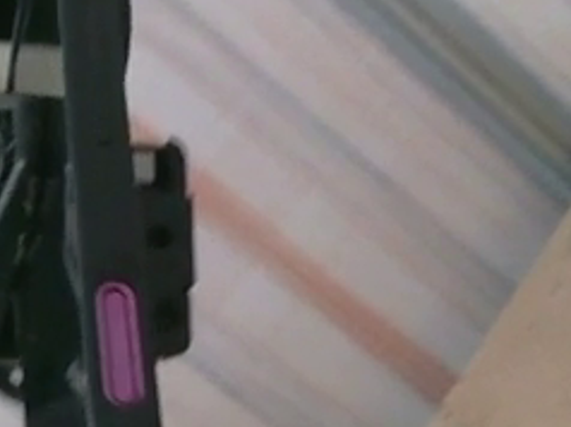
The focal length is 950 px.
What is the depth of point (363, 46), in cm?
86.3
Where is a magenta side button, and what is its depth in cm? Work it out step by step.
Pixel: (118, 346)
Edge pixels: (115, 281), (125, 403)
Apparent size = √((125 - 115)² + (403 - 281)²) = 122 px
Real size ≈ 1.8 cm
Distance from the camera = focal length · real size / apparent size = 950 · 1.8 / 122 = 14.0 cm
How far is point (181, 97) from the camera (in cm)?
81.5
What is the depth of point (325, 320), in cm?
84.8
